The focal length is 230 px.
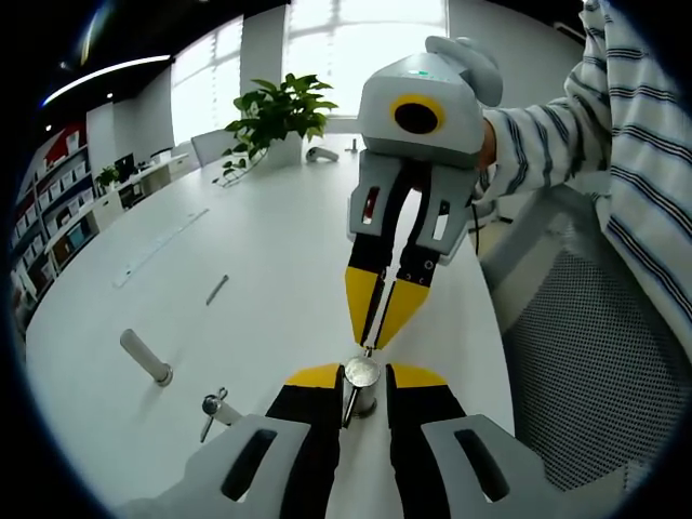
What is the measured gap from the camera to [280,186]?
0.558 m

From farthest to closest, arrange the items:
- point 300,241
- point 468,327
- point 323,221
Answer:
point 323,221 > point 300,241 > point 468,327

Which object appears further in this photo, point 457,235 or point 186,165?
point 186,165

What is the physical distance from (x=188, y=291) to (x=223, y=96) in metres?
3.466

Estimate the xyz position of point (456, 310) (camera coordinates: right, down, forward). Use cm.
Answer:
(10.6, 5.1, 23.7)

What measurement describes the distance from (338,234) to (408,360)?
23.0 centimetres

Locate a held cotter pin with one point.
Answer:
[368,347]

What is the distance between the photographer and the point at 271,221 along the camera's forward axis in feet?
1.294

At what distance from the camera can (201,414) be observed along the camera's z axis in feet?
0.418

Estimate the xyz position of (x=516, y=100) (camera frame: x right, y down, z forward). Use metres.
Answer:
(1.611, -1.722, 1.489)

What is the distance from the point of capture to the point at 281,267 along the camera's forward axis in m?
0.288

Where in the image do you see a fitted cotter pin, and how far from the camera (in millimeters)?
(212, 407), 89 millimeters

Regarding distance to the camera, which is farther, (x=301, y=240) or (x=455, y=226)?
(x=301, y=240)

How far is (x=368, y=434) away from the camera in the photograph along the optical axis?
0.137 meters

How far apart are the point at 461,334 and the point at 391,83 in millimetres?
221

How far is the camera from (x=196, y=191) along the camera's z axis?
58.5 centimetres

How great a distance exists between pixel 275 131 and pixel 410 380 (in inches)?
31.75

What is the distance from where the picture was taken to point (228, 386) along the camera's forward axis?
155 mm

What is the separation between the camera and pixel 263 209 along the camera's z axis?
44.1cm
